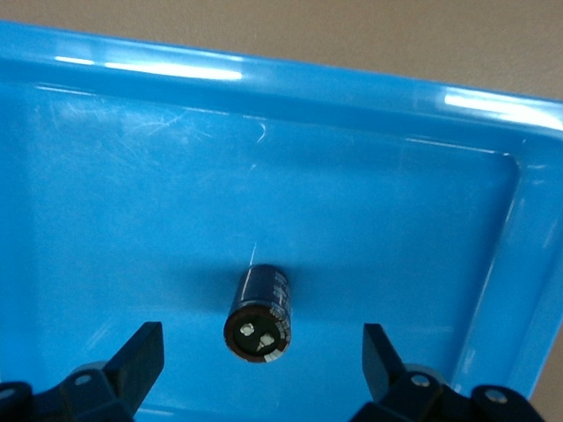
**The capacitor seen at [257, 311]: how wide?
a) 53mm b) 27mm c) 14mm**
b

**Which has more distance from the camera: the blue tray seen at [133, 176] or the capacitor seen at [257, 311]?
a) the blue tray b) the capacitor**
a

